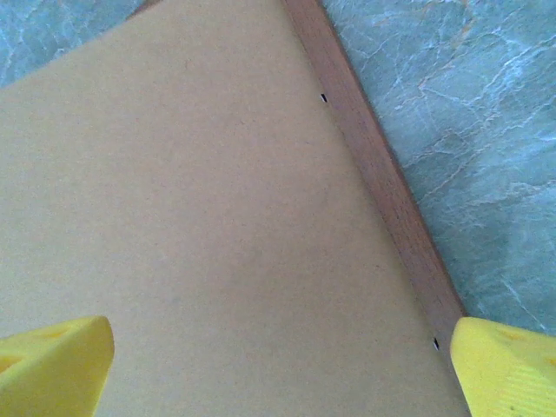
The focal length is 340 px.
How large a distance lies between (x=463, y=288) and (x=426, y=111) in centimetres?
8.4

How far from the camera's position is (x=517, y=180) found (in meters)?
0.143

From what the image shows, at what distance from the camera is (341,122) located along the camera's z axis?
165 millimetres

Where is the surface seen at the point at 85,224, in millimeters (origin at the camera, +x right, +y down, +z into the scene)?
(-140, 13, 240)

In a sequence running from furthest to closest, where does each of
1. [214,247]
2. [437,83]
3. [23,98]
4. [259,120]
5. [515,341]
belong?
1. [23,98]
2. [214,247]
3. [259,120]
4. [437,83]
5. [515,341]

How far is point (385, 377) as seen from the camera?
175mm

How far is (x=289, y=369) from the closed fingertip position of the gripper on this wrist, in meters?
0.118

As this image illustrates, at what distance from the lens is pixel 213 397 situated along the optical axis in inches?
8.42

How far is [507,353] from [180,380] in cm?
20.7

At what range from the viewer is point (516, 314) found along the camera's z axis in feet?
0.494

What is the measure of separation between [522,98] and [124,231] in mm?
231

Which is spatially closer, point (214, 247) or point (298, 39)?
point (298, 39)

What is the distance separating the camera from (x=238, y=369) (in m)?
0.206

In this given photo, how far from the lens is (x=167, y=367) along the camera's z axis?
22.6cm

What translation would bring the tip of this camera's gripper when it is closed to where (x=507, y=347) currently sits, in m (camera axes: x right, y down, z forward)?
(0.048, -0.005, -0.021)

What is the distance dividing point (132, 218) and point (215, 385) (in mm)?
119

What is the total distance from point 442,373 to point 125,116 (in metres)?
0.231

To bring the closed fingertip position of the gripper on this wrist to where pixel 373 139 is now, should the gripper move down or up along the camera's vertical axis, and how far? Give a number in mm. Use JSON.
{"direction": "up", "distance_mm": 66}

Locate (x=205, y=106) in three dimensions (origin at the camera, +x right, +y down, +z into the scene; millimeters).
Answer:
(-44, -57, 194)

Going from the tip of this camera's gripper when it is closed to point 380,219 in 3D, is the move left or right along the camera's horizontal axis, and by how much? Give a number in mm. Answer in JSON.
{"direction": "right", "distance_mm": 48}

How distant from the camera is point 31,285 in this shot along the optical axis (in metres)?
0.269

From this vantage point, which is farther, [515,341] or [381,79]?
[381,79]

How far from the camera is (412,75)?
0.502 ft

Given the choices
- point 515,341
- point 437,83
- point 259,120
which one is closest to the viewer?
point 515,341

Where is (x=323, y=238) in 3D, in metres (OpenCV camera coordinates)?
(0.022, 0.017, 0.180)

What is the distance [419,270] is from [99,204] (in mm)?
206

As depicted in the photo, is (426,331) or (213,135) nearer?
(426,331)
